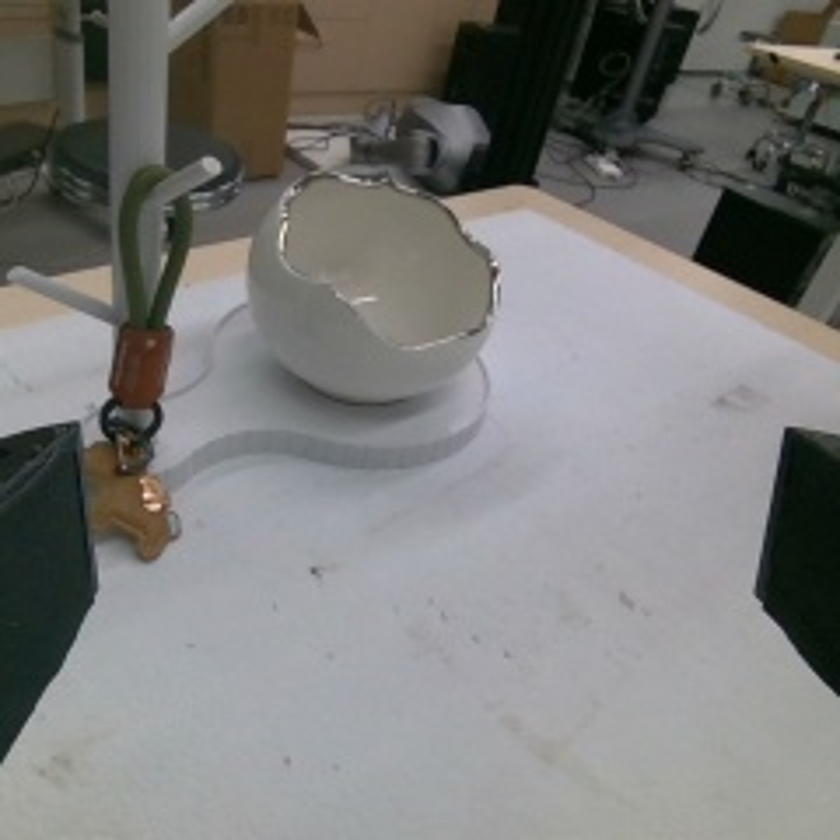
The white bowl has a width of 125 mm.
